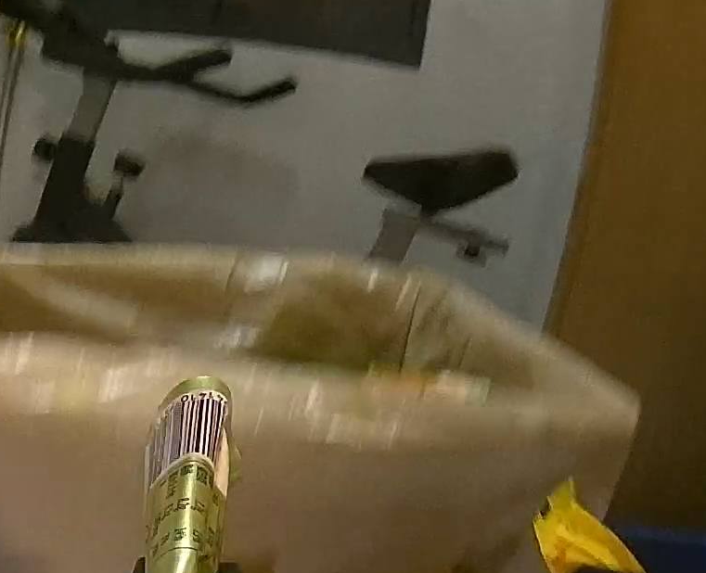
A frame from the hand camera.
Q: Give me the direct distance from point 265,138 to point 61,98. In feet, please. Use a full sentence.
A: distance from point 265,138 to point 61,98 is roughly 1.7 ft
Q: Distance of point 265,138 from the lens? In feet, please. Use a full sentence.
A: The camera's distance to point 265,138 comes out to 4.5 ft.
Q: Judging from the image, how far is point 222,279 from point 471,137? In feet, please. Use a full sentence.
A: The direct distance between point 222,279 and point 471,137 works out to 3.2 ft.
